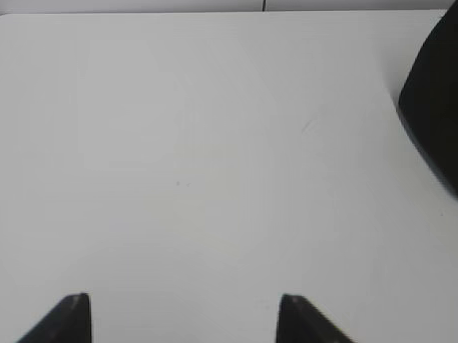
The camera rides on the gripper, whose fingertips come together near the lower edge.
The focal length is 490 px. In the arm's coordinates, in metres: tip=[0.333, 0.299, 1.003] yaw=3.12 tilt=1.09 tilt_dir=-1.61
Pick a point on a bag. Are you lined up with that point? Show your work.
Bag: pixel (454, 106)
Where the gripper would land if it went straight down: below the picture
Offset right in the picture ≈ 0.242 m
Offset up in the picture ≈ 0.295 m
Picture right, in the arm's axes = (cos(yaw), sin(yaw)) = (cos(3.12), sin(3.12)) = (-1.000, 0.022)
Picture up, in the arm's axes = (-sin(yaw), cos(yaw)) = (-0.022, -1.000)
Move = offset right × picture right + offset up × picture up = 0.242 × (-1.000, 0.022) + 0.295 × (-0.022, -1.000) = (-0.248, -0.290) m
Goal = tip + move = (0.333, 0.299) + (-0.248, -0.290) = (0.085, 0.009) m
Distance to move = √((-0.248)² + (-0.290)²) = 0.382 m
Lined up (within 0.02 m)? 0.382 ≥ 0.02, so no
